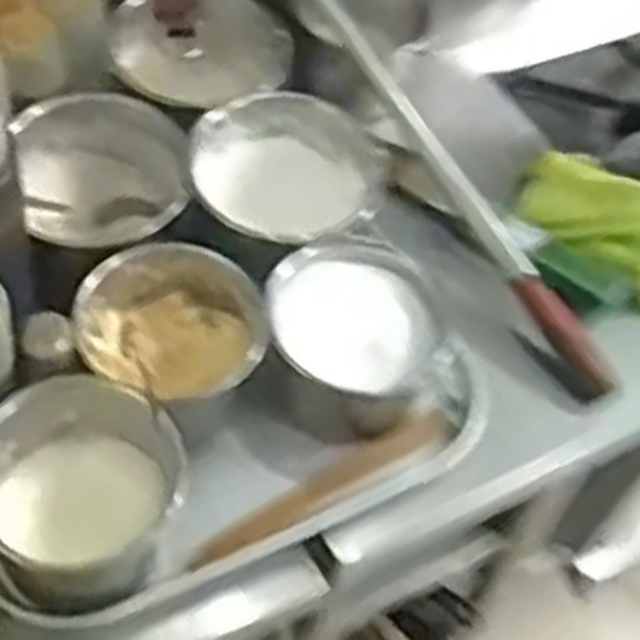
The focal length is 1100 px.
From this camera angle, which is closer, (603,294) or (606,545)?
(603,294)

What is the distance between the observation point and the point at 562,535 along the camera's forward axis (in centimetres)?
107.9

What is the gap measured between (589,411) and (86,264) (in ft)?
1.213

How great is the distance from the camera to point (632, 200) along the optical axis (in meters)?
0.846

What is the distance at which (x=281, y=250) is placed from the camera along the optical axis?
2.411ft

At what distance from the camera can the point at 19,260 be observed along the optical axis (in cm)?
71.3

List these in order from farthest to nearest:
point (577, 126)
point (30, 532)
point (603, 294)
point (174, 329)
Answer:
1. point (577, 126)
2. point (603, 294)
3. point (174, 329)
4. point (30, 532)

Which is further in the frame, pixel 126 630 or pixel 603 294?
pixel 603 294

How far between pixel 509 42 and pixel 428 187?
10.16 inches

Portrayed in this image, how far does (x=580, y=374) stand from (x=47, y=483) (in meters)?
0.375

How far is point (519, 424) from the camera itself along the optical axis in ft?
2.574

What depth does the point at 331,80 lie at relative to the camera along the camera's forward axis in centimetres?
89.9

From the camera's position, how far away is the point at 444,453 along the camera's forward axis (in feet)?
2.438

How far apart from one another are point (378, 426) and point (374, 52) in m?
0.345

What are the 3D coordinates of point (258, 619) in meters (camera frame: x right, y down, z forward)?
(-0.038, 0.182, 0.697)

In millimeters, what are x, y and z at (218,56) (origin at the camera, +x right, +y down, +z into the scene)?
(-81, -212, 871)

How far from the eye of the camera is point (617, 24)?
107.5 centimetres

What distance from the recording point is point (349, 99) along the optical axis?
90.9cm

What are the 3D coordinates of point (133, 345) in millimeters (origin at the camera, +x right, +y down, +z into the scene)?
(-125, 17, 737)

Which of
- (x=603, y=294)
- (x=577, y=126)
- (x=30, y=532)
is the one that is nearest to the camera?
(x=30, y=532)

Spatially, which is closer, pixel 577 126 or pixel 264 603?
pixel 264 603

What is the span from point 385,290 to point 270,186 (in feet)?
0.457
